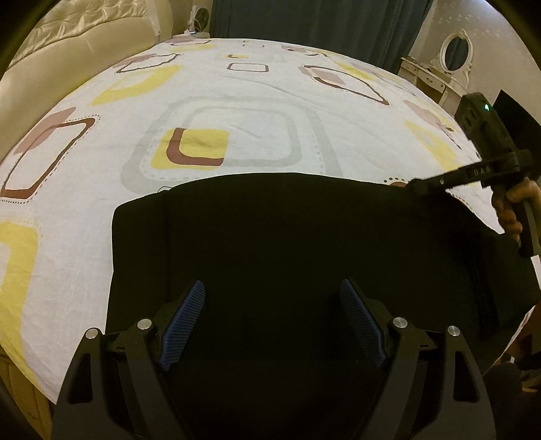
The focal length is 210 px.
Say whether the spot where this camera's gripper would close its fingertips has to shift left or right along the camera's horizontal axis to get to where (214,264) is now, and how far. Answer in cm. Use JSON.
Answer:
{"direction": "left", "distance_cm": 3.3}

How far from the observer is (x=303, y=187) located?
148mm

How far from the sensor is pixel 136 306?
95 millimetres

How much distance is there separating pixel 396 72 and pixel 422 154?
314.5 cm

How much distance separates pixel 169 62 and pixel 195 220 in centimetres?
67.9

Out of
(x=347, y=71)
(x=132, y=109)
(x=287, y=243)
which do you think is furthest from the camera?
(x=347, y=71)

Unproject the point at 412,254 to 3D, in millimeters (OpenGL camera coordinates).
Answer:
(119, -24, -146)

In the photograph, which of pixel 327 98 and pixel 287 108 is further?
pixel 327 98

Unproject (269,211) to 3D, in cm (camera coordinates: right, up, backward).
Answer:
(-0.2, 1.0, -13.4)

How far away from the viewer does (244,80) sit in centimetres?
35.4

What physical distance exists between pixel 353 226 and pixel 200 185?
113 millimetres

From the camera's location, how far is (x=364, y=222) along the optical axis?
14.8 cm

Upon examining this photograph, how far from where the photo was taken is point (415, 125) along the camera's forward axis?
1.285ft

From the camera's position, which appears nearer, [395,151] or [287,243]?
[287,243]

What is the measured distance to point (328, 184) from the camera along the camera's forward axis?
15.5 centimetres

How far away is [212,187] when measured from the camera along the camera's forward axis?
0.445 feet

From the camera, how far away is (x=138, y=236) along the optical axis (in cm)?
11.3

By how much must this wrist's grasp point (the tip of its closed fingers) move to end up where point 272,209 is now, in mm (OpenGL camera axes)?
(0, 46, -5)

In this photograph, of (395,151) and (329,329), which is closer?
(329,329)

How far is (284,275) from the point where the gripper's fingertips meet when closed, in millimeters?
16

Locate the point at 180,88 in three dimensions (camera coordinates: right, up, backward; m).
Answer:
(-0.178, 0.267, -0.309)

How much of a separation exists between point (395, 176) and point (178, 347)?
0.280m

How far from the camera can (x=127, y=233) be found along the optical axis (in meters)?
0.113

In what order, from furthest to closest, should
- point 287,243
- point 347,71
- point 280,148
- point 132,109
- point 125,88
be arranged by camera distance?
1. point 347,71
2. point 125,88
3. point 132,109
4. point 280,148
5. point 287,243

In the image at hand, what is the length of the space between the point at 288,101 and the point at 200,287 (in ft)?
1.068

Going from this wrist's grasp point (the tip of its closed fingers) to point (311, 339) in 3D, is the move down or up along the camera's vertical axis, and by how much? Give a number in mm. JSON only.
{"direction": "down", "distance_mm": 27}

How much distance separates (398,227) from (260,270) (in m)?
0.125
